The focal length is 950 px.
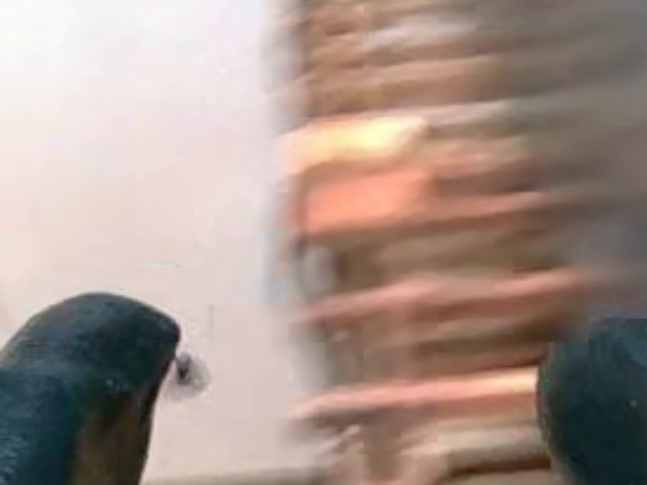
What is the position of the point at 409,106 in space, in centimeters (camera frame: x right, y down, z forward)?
(3.7, -6.0, 41.9)

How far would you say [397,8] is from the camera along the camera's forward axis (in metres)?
0.50

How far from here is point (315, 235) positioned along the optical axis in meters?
0.38

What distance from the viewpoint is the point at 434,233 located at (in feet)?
1.17

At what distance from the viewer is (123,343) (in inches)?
3.50

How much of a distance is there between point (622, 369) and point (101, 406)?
47 millimetres

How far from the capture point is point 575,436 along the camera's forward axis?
97 millimetres

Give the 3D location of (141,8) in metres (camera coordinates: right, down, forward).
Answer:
(-0.115, -0.148, 0.595)

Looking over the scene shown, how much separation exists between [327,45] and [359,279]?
6.45 inches

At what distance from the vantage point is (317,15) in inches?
20.09

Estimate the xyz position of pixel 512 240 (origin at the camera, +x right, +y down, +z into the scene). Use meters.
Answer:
(0.068, -0.001, 0.348)

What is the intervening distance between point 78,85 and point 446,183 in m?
0.35

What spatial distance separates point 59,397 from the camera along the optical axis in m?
0.07

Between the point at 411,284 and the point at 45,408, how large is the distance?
10.80 inches

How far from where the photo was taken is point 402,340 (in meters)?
0.34

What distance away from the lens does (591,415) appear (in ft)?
0.31
